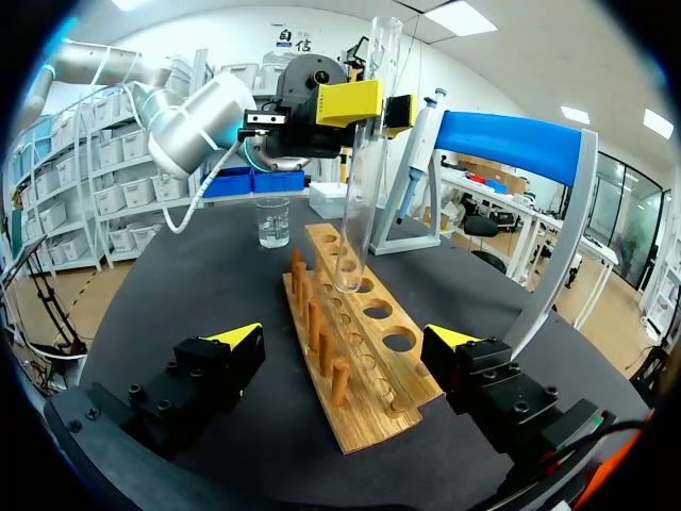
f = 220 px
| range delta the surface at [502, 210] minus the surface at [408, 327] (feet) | 8.6 |
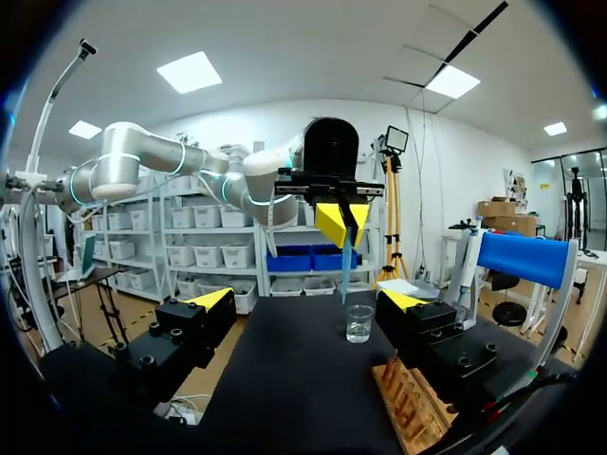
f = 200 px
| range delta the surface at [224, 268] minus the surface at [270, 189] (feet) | 4.9 |
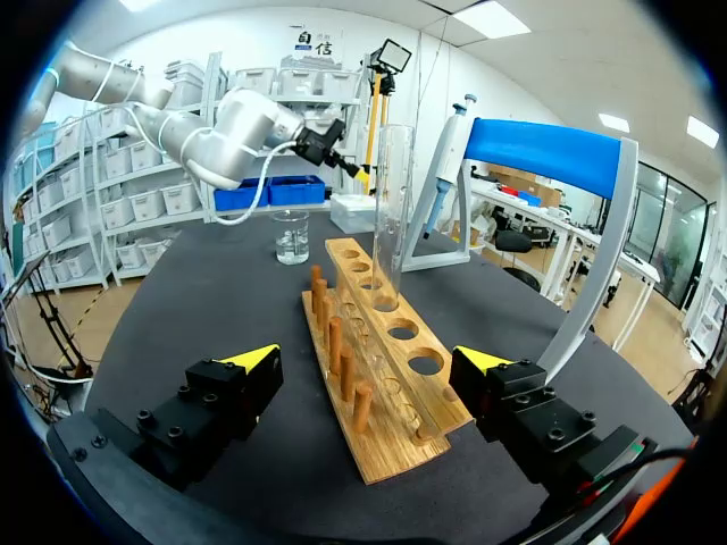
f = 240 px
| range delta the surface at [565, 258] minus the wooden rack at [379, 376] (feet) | 3.7 |
